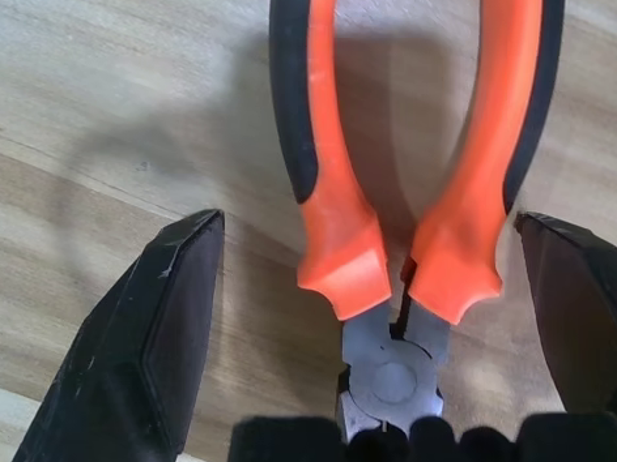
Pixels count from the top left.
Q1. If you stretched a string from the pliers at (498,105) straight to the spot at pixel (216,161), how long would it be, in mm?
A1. roughly 59 mm

